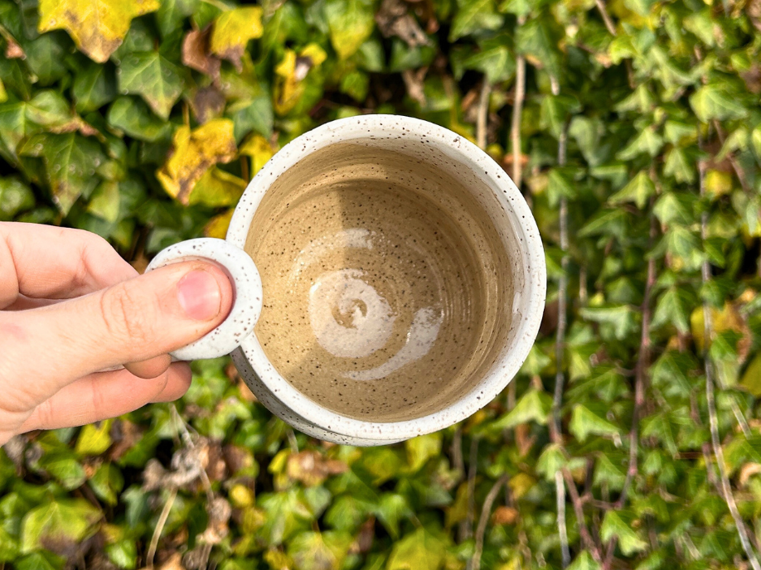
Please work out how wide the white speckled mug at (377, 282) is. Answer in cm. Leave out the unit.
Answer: 8.6
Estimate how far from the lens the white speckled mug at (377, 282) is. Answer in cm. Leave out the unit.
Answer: 28.3
